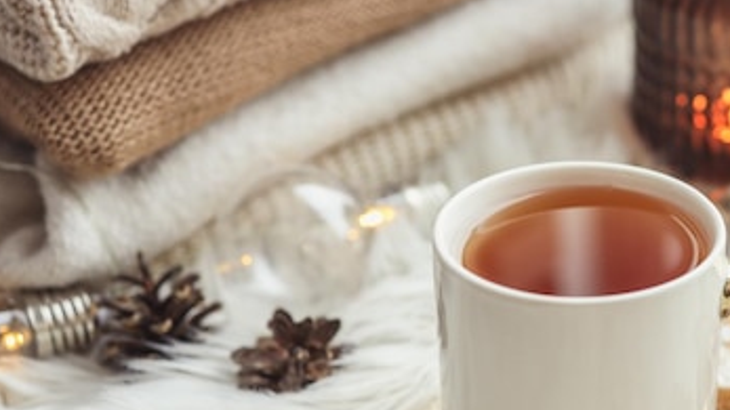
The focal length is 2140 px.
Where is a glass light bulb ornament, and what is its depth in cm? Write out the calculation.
Position in the image: (303, 240)
Edge pixels: (207, 274), (444, 194)
Size in the image = √((444 − 207)² + (274 − 194)²) = 250 px
Physical size ≈ 8.6 cm
Depth = focal length × physical size ÷ size in the image = 2140 × 8.6 ÷ 250 = 73.6 cm
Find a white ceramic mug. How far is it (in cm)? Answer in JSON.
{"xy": [602, 377], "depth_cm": 57.6}
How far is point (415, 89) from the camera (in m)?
0.81
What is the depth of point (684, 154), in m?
0.84
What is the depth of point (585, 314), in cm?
56.4
